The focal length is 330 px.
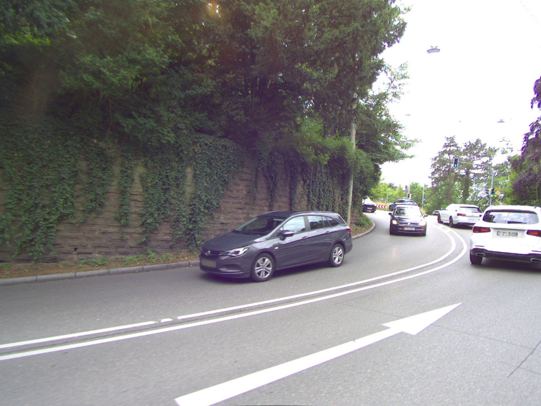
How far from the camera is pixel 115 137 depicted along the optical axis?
360 inches

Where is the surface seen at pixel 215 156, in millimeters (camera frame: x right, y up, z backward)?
(-1760, 1415, -10657)

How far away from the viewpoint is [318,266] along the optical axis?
8710mm

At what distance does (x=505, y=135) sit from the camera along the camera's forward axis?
35.0m

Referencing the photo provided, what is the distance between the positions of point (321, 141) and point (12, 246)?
1099cm

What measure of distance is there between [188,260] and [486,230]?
25.6ft

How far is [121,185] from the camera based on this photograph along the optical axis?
909cm

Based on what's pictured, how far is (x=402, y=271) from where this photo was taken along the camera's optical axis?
8.05 meters

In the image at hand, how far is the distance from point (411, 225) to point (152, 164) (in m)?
13.1

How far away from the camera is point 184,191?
391 inches

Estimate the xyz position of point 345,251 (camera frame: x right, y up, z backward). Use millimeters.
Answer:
(2129, -1326, -9434)

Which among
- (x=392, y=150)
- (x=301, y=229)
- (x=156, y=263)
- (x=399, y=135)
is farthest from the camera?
(x=399, y=135)

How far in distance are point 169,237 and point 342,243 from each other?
16.3 ft

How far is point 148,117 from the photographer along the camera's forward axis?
8.95 meters

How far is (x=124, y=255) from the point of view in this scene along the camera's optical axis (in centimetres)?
881

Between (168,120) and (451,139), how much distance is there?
75.6 metres

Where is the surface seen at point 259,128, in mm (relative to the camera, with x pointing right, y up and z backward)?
(-385, 2488, -11580)

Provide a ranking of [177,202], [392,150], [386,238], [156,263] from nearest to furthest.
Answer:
[156,263] < [177,202] < [386,238] < [392,150]

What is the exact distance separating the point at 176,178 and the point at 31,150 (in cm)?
348

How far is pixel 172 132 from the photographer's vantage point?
32.4 ft

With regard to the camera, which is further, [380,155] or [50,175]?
[380,155]

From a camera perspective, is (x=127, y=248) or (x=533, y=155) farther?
(x=533, y=155)
